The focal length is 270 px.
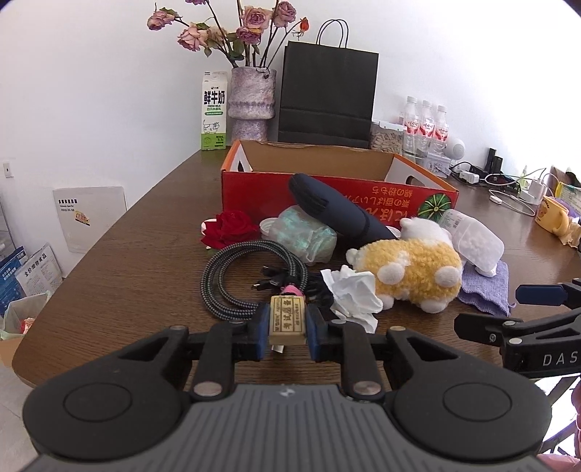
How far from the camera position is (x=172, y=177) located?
0.50m

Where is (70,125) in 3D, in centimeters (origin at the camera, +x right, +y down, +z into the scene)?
(-84.7, -45.7, 72.7)

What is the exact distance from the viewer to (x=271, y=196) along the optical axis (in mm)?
314

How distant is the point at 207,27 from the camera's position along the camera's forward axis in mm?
516

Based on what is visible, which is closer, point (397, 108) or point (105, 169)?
point (397, 108)

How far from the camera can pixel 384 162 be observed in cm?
53.4

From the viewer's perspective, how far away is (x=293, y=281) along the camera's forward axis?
21.8 centimetres

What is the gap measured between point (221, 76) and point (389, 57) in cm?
52.1

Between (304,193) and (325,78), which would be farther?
(325,78)

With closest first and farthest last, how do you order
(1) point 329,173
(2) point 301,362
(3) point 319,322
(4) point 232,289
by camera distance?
(3) point 319,322, (2) point 301,362, (4) point 232,289, (1) point 329,173

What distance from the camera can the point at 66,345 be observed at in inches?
6.02

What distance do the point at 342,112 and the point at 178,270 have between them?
2.038 feet

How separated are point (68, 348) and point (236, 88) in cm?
69.6

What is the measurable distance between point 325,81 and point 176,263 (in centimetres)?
62.5

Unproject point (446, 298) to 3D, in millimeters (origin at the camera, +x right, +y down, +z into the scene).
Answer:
(137, 48, 203)

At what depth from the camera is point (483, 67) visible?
2.100 ft

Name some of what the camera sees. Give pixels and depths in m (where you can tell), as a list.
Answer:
- dark blue pouch (333,210): 0.235 m
- milk carton (214,111): 0.678 m
- open red cardboard box (260,192): 0.310 m
- black paper bag (329,94): 0.650 m
- coiled braided cable (232,276)
- yellow mug (552,218)

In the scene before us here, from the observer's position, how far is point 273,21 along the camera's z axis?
50.2cm
